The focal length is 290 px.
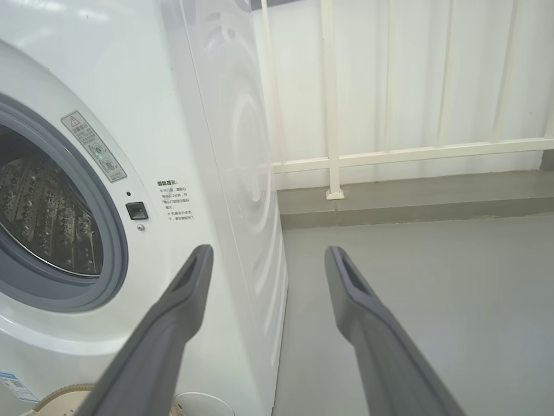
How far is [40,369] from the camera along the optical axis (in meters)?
0.472

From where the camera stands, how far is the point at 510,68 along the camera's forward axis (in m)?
0.887

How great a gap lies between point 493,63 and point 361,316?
1.160 meters

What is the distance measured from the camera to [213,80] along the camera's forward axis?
0.297 metres

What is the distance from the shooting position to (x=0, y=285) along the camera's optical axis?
1.313 ft

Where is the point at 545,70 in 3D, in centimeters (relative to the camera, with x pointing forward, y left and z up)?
(88.5, -83.8, 42.8)

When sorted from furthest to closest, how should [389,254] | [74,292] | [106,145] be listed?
[389,254] > [74,292] > [106,145]

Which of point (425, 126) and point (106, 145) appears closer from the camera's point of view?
point (106, 145)

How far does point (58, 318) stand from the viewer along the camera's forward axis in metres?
0.423

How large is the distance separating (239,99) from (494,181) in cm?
108.5

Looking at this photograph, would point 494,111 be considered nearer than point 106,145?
No

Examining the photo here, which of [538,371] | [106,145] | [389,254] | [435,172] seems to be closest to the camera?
[106,145]

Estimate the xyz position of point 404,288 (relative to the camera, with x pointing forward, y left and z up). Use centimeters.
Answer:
(77.5, -33.9, -21.7)

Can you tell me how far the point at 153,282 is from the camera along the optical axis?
1.188ft

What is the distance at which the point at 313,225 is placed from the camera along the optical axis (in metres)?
1.067

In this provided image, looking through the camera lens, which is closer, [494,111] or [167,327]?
[167,327]

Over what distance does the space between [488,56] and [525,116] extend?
244 mm

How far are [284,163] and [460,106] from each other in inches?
24.35

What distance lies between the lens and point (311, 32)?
917 millimetres

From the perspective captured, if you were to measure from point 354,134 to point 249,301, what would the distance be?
832mm

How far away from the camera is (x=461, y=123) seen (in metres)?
0.994

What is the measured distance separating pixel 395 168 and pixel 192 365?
40.38 inches

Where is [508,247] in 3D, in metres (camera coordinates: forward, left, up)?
(0.860, -0.685, -0.118)
